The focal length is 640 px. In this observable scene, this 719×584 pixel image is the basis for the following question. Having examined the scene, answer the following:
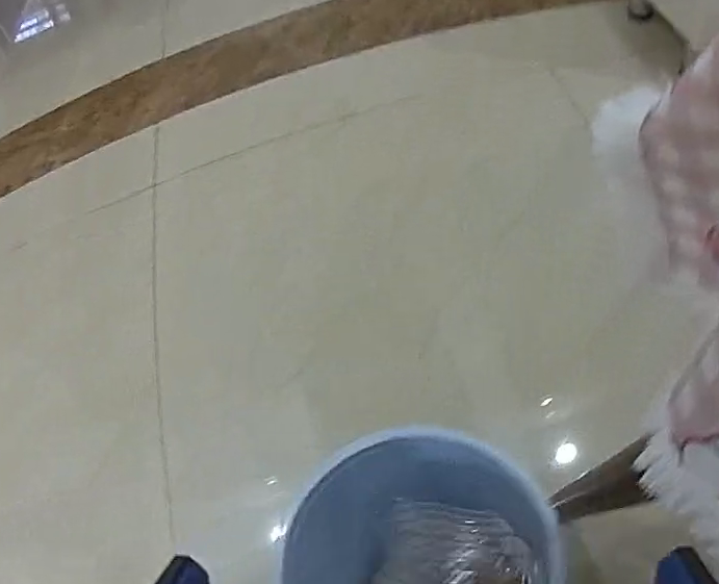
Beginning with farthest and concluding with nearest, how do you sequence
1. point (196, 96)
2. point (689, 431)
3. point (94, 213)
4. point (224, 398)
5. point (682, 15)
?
point (196, 96), point (94, 213), point (682, 15), point (224, 398), point (689, 431)

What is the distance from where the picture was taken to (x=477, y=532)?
66.5 centimetres

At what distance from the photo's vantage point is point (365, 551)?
0.653 meters

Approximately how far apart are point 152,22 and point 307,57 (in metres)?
0.600

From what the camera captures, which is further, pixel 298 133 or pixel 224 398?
pixel 298 133

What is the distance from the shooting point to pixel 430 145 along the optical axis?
3.554ft

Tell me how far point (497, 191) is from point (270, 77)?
58.8cm

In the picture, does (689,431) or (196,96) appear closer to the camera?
(689,431)

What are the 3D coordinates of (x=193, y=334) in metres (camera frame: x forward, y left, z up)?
(0.973, 0.259, -0.061)

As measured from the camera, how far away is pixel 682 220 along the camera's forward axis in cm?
26.9

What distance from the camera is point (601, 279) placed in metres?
0.872

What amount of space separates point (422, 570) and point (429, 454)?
184mm

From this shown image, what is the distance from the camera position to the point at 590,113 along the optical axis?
1.059m

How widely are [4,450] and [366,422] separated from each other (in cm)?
63.6

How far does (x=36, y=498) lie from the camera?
0.886 m

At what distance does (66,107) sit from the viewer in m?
1.466

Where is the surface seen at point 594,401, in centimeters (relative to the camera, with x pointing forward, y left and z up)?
(77.8, -30.2, -13.7)

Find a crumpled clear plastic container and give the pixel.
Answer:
(456, 554)
